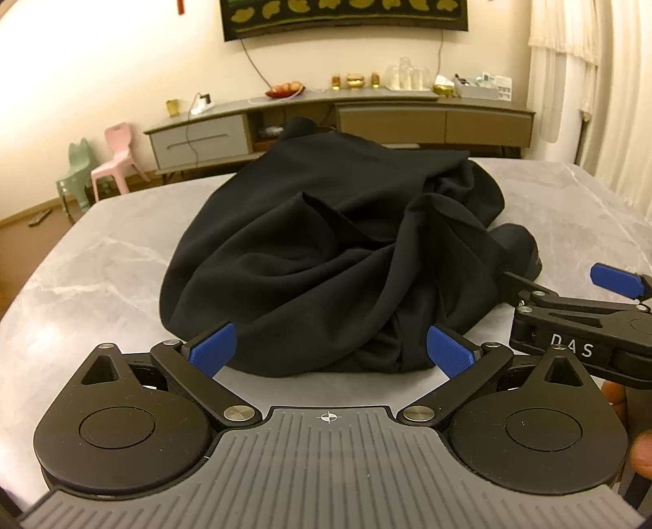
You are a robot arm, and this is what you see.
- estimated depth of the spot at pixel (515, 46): 58 inches
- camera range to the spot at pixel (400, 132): 68 inches
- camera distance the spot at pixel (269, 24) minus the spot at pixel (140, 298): 41 inches
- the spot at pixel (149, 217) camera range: 21 inches
